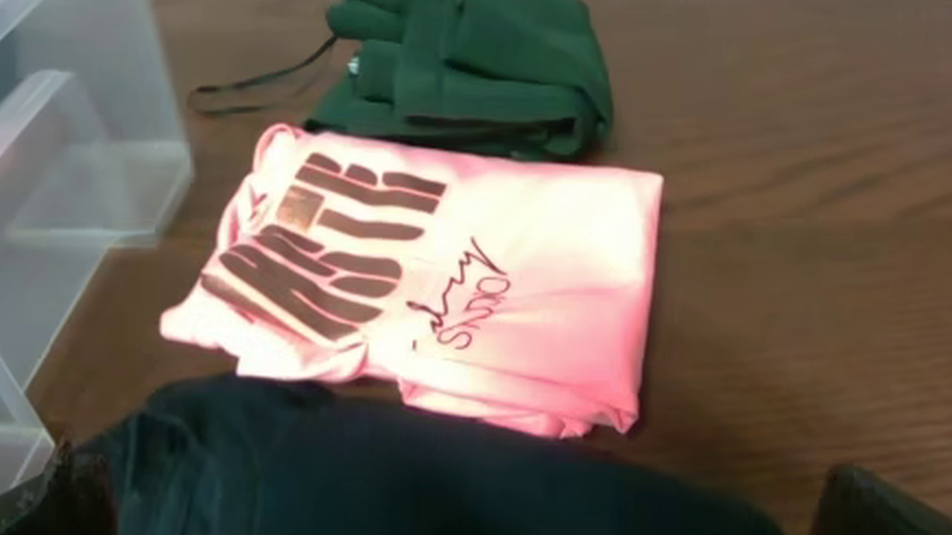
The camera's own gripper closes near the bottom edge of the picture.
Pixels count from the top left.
(1) how much further does the gripper need to advance to be level with the dark folded garment at (383, 492)
Solution: 89 millimetres
(2) Determine if the dark folded garment at (383, 492) is positioned left of the end effector.
Solution: yes
